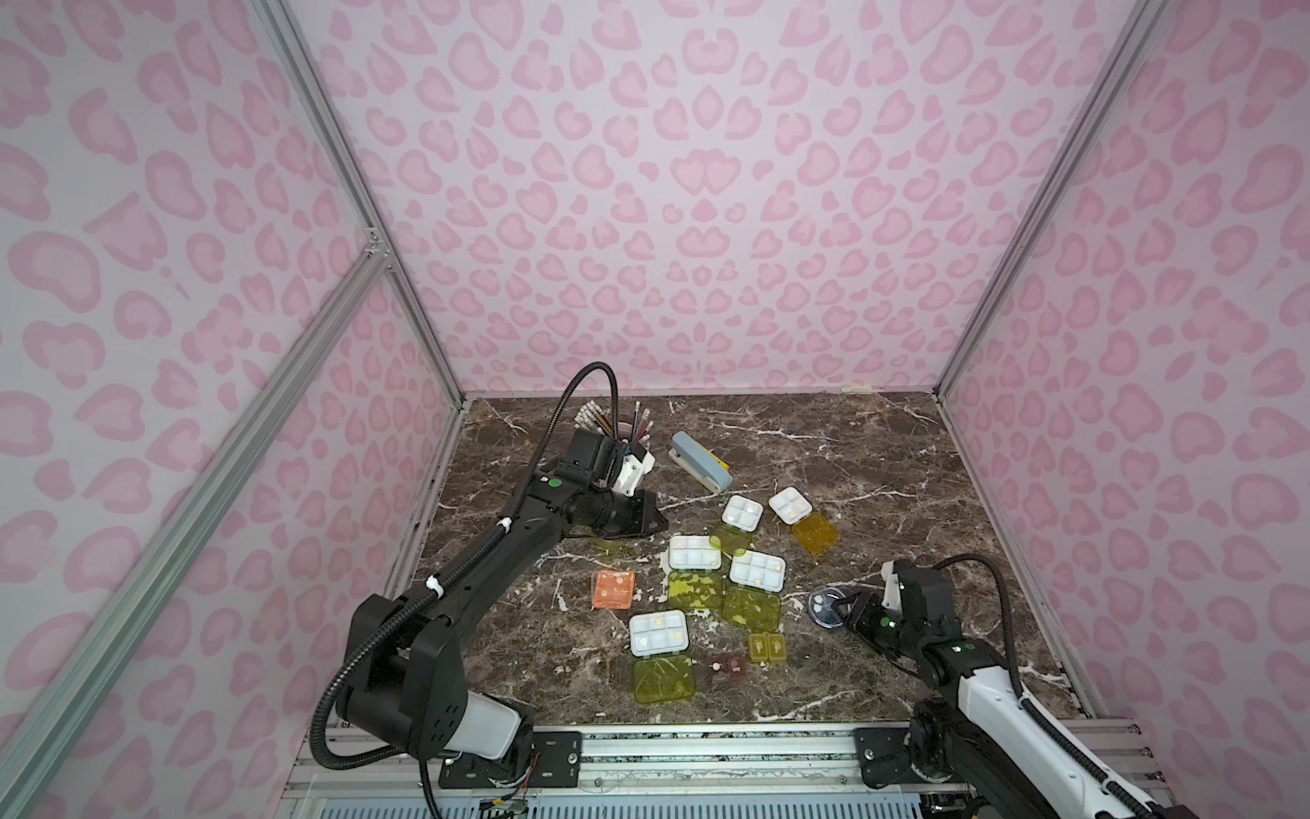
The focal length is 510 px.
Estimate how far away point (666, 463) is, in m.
1.101
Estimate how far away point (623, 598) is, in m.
0.900
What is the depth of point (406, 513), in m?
1.075
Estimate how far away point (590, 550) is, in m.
0.973
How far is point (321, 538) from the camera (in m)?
0.826
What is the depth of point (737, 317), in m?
1.120
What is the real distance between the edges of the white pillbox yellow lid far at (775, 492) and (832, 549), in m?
0.153
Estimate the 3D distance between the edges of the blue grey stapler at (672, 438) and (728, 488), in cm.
15.8
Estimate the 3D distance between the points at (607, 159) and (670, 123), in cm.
12.1
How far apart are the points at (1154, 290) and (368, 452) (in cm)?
130.0
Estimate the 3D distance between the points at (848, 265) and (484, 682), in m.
1.009
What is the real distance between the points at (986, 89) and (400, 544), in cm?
131.3
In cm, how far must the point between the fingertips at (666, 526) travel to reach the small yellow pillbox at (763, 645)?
25.5
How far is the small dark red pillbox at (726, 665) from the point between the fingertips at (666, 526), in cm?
25.2
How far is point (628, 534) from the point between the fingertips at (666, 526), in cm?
10.6
